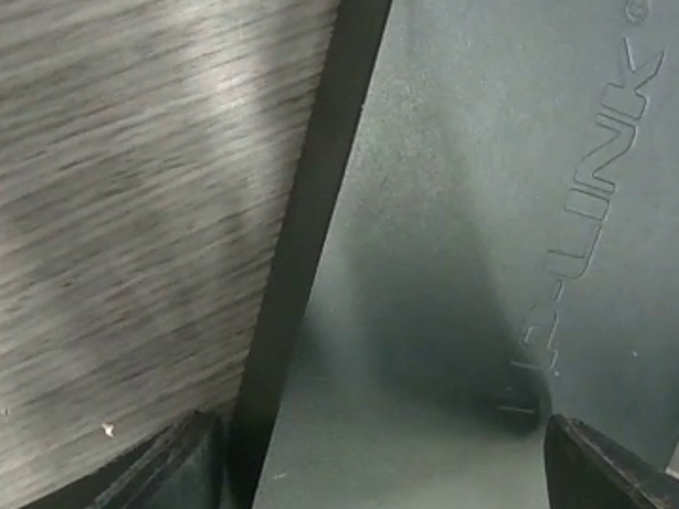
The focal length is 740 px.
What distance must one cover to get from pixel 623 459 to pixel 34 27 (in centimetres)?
11.4

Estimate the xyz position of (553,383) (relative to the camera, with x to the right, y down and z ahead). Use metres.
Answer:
(0.044, 0.026, 0.147)

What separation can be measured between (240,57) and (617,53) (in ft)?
0.22

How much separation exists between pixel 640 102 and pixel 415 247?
0.167 ft

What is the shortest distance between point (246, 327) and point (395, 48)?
0.202ft

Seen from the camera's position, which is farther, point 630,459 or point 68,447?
point 68,447

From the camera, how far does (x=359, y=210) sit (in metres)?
0.12

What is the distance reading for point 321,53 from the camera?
14.1 cm

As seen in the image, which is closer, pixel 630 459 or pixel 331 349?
pixel 630 459

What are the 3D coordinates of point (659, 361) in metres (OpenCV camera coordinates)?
(0.070, 0.023, 0.155)

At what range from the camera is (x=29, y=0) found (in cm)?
12.4

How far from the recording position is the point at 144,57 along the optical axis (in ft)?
0.43

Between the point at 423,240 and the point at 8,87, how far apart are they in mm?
72

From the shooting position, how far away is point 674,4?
0.437 feet

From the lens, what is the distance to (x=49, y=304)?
136 mm

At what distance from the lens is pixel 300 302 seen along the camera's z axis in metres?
0.13

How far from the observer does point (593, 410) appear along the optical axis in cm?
15.2

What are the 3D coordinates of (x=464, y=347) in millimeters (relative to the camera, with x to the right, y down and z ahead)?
(24, 18, 137)

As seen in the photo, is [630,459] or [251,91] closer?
[630,459]

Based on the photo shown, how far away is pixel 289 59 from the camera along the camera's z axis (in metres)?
0.14

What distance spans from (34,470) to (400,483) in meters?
0.07
